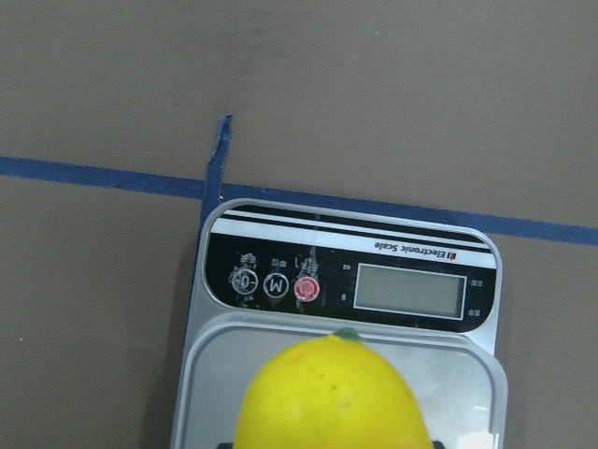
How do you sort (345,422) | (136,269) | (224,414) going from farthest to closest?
1. (136,269)
2. (224,414)
3. (345,422)

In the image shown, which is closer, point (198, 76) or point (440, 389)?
point (440, 389)

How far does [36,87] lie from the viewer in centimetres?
22.2

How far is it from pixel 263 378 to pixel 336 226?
0.08m

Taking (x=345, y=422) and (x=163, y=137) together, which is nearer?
(x=345, y=422)

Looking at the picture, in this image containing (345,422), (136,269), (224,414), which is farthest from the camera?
(136,269)

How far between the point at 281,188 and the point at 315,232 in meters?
0.04

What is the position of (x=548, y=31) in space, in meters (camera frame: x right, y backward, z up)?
(0.144, -0.248, 0.112)

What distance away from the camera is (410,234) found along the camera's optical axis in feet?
0.70

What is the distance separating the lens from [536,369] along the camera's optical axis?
0.784ft

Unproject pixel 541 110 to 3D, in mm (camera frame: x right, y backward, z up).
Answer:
(137, -245, 65)

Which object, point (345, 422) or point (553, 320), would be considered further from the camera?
point (553, 320)

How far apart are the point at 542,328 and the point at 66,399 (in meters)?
0.26

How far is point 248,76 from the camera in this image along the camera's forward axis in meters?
0.23

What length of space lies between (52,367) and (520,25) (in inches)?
12.36

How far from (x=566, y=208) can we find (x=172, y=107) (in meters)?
0.22

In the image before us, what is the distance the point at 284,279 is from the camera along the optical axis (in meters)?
0.21

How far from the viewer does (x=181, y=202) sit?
22.8 centimetres

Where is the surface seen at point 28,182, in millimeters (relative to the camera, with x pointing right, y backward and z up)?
(-138, -221, 22)

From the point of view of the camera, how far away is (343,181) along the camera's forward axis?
235 millimetres

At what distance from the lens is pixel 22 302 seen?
0.22m

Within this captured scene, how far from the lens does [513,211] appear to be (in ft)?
0.79

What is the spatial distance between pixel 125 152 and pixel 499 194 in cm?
20.3
